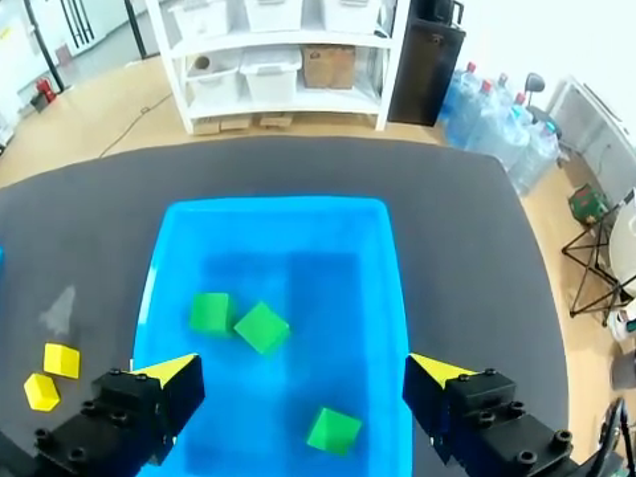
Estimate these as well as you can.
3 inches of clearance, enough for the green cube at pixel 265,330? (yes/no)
yes
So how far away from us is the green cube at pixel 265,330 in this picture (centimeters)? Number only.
19.5
